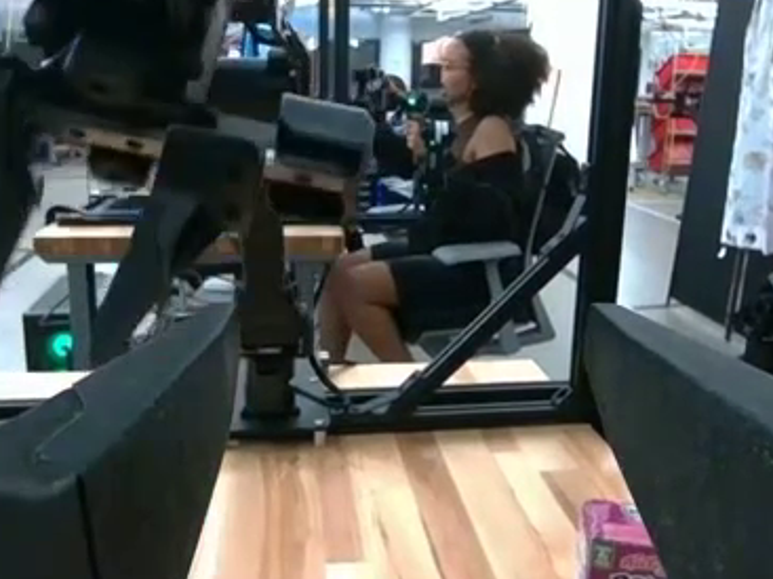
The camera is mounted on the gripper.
With respect to the fingers, the pink box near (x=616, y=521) is located on the right.
The pink box lies ahead of the gripper tips, along the gripper axis, by 23 cm.
For the jaws to point directly at the pink box, the camera frame direction is down.
